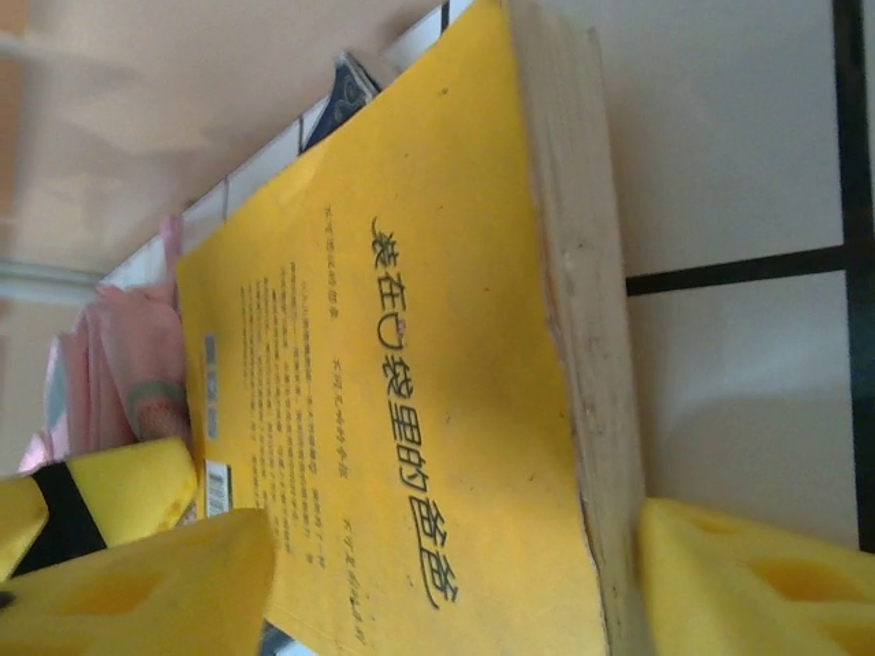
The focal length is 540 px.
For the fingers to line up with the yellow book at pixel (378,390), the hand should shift 0.016 meters left.
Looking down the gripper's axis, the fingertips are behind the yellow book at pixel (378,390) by 0.039 meters.
